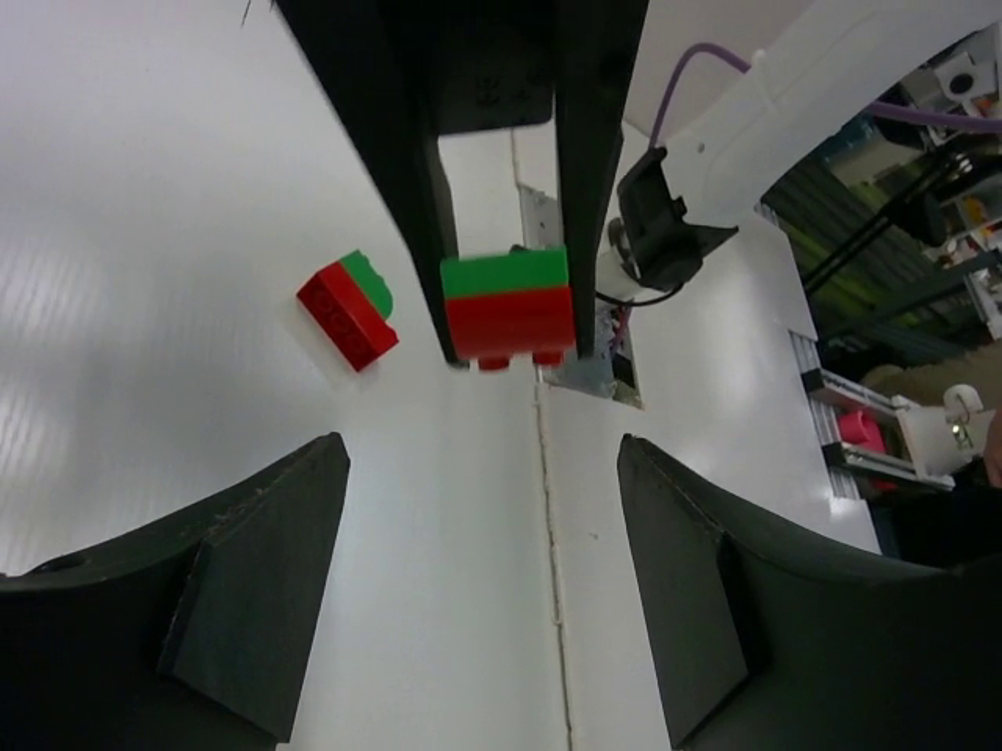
What length does the green brick @ x=529, y=269 have?
3.2 centimeters
What length does the red lego @ x=335, y=301 have?
6.2 centimeters
What width must the gripper clear to close on the red lego @ x=335, y=301?
3.6 centimeters
